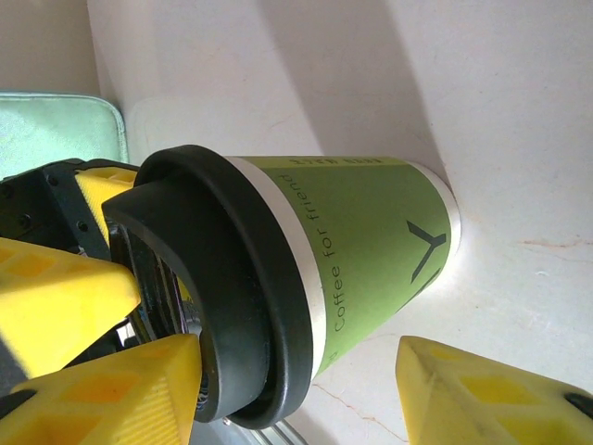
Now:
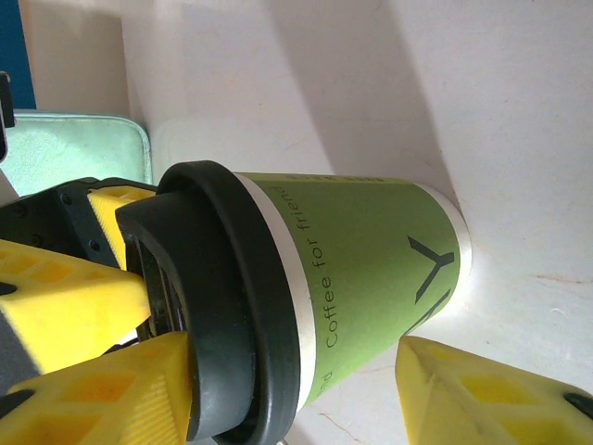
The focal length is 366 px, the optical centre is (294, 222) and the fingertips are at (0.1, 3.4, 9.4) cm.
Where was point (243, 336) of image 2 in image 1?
[258, 329]
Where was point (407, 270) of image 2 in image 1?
[405, 253]
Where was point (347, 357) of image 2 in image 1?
[351, 337]
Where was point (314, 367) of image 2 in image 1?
[323, 350]
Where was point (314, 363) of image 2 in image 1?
[324, 347]
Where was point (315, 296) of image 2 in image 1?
[326, 285]
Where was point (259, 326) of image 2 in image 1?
[276, 321]
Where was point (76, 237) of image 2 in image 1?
[63, 218]
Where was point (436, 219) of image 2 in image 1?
[431, 201]
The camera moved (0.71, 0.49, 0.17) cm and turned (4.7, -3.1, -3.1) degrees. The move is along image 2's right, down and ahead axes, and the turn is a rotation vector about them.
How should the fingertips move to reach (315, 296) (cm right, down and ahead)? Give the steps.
In image 1: (326, 285)
Lens distortion: small
Without the rotation = (326, 285) rotated by (-4.7, 3.1, 3.1) degrees = (342, 319)
Disparity in x = 342 - 315 = 27 px
Pixels from centre = 342 - 294 = 48 px
Depth = (focal length · move right - pixels from centre · move ahead) / disparity = (366 · 0.71 - 48 · 0.17) / 27 = (259.86 - 8.16) / 27 = 251.7 / 27 = 9.3 cm
Right of the camera = (x - centre x) · depth / focal length = (315 - 294) · 9.3 / 366 = 0.5 cm
Down from the camera = (y - centre y) · depth / focal length = (296 - 222) · 9.3 / 366 = 1.9 cm
From the fingertips = (right, down, depth) - fingertips = (0.5, 1.9, 9.3) - (0.1, 3.4, 9.4) = (0.4, -1.5, -0.1) cm
Is that point where the fingertips would close? maybe
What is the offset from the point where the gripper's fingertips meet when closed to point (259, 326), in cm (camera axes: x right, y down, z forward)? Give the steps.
In image 1: (276, 321)
Lens distortion: small
Without the rotation = (276, 321) rotated by (-4.7, 3.1, 3.1) degrees = (289, 353)
Disparity in x = 289 - 259 = 30 px
Pixels from centre = 289 - 294 = -5 px
Depth = (focal length · move right - pixels from centre · move ahead) / disparity = (366 · 0.71 - (-5) · 0.17) / 30 = (259.86 - (-0.85)) / 30 = 260.71 / 30 = 8.7 cm
Right of the camera = (x - centre x) · depth / focal length = (259 - 294) · 8.7 / 366 = -0.8 cm
Down from the camera = (y - centre y) · depth / focal length = (326 - 222) · 8.7 / 366 = 2.5 cm
From the fingertips = (right, down, depth) - fingertips = (-0.8, 2.5, 8.7) - (0.1, 3.4, 9.4) = (-0.9, -0.9, -0.7) cm
Is that point where the fingertips would close? maybe
